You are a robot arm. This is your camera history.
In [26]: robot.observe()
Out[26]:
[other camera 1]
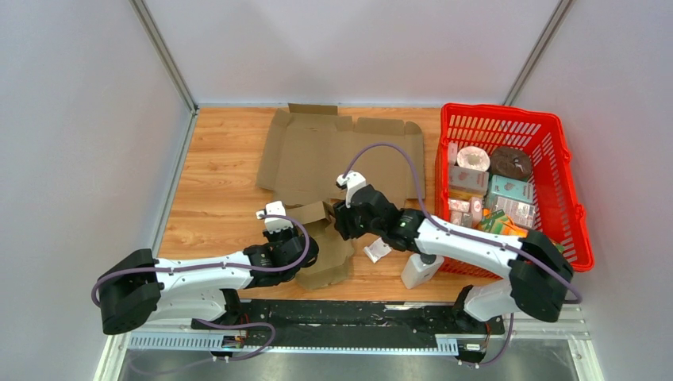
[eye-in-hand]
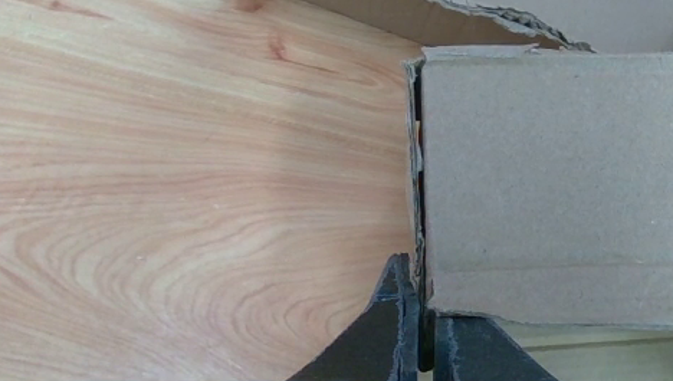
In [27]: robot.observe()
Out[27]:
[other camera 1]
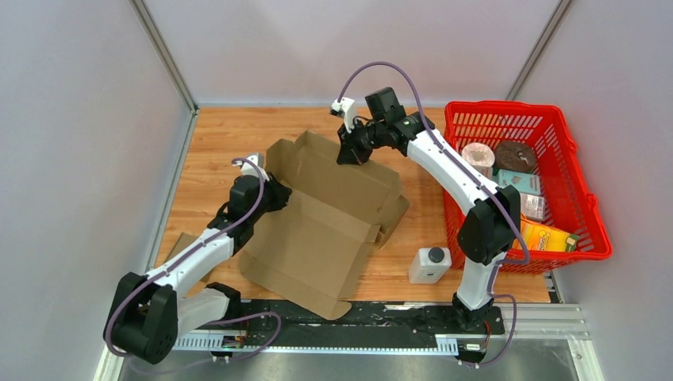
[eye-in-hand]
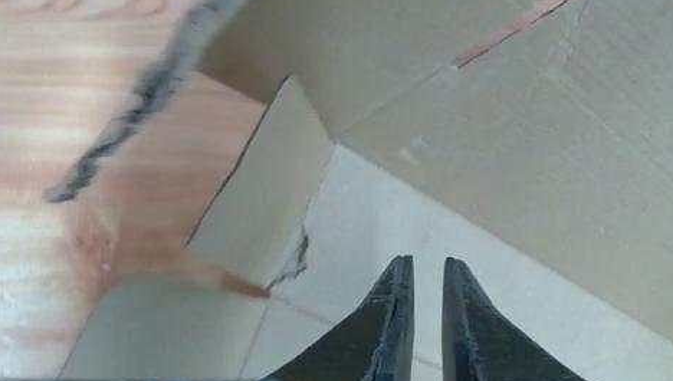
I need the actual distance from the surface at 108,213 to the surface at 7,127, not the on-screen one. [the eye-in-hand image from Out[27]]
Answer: 4.2 cm.
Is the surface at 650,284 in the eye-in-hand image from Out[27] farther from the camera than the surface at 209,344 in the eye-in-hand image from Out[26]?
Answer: Yes.
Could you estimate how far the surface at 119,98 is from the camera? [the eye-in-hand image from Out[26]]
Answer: 22.4 cm.
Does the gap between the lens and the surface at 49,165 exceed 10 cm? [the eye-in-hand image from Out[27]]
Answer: Yes.
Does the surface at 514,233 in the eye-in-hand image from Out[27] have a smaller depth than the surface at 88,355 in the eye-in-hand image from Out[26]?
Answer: No.
